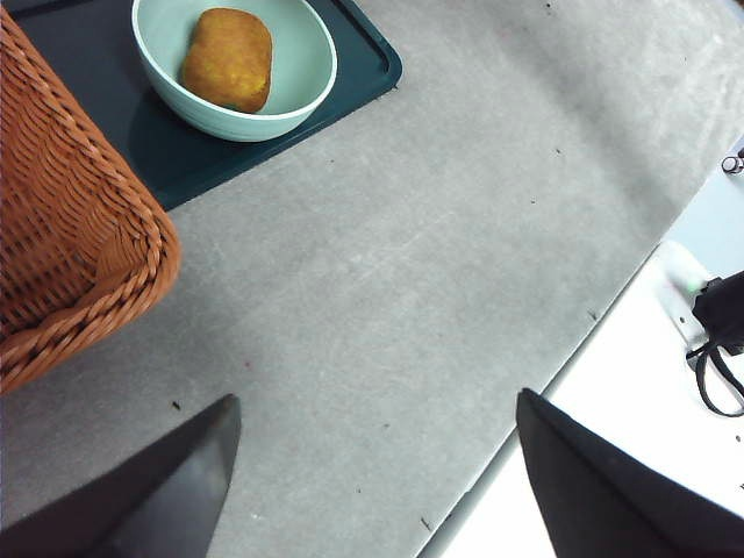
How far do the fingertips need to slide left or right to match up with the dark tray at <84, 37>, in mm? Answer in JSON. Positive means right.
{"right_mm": -191}
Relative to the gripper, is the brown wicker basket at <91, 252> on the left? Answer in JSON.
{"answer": true}
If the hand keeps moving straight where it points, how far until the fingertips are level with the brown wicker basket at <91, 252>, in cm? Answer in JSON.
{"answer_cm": 16.0}
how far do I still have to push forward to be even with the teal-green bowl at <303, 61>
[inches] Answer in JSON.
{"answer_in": 11.1}
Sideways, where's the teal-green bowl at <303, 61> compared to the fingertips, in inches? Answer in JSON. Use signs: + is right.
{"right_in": -2.1}
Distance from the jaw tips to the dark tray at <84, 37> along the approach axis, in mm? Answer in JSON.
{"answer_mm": 267}
